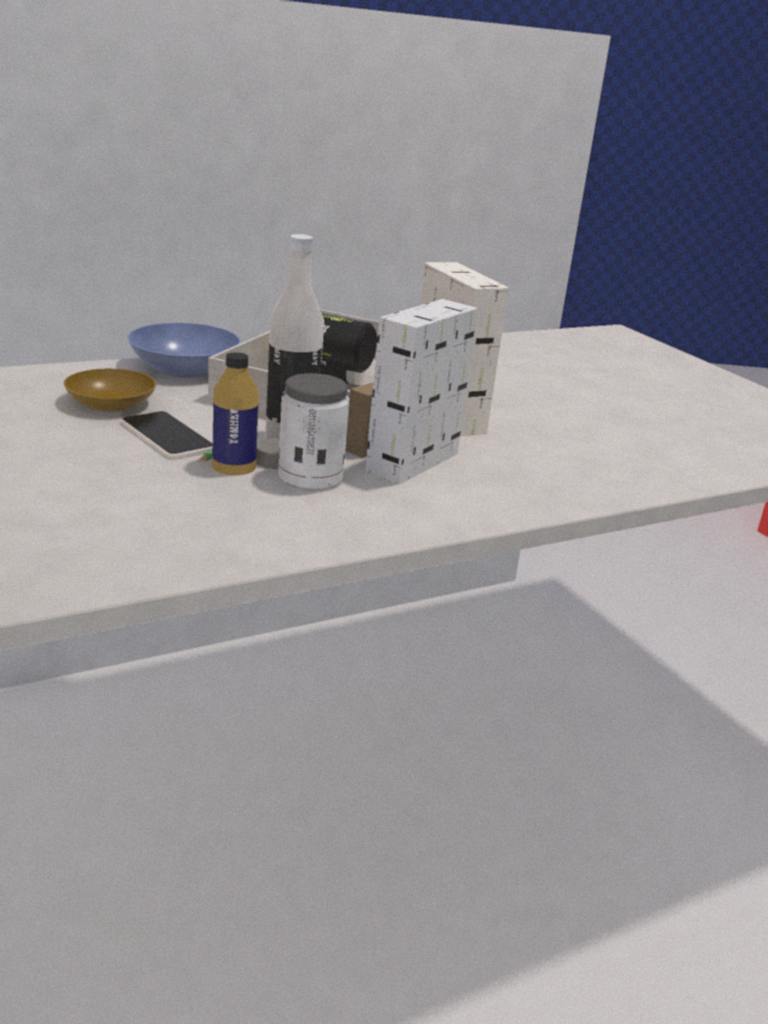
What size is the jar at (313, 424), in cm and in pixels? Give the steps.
True size ≈ 15.5 cm
Endpoints: (308, 489), (317, 374)
Size in the image = √((317 - 308)² + (489 - 374)²) = 115 px
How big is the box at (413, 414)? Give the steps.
True size ≈ 24.8 cm
Endpoints: (405, 480), (429, 303)
Size in the image = √((429 - 405)² + (480 - 303)²) = 179 px
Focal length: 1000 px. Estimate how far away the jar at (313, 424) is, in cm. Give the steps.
Depth = focal length · true size / size in the image = 1000 · 15.5 / 115 = 134.8 cm
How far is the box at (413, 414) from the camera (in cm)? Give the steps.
Depth = focal length · true size / size in the image = 1000 · 24.8 / 179 = 138.5 cm
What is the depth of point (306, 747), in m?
2.100
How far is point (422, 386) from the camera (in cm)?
135.2
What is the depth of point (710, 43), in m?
4.336
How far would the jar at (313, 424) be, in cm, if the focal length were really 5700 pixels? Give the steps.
Depth = focal length · true size / size in the image = 5700 · 15.5 / 115 = 768.3 cm
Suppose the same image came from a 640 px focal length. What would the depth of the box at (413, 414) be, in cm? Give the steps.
Depth = focal length · true size / size in the image = 640 · 24.8 / 179 = 88.7 cm
